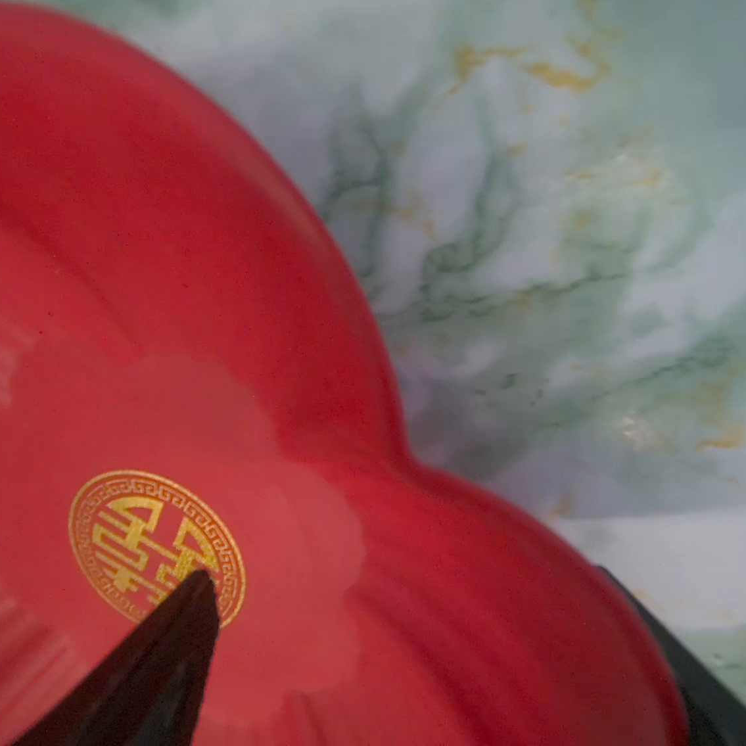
Please say whether the red plate near (64, 391) lies to the right of the robot's hand.
Answer: no
How far does the arm still need to advance before the fingertips are even with the red plate near (64, 391)?
Answer: 3.1 cm
In the gripper's own frame, what's the up/down move from the current aim to the red plate near (64, 391)?
Answer: up: 2.8 cm
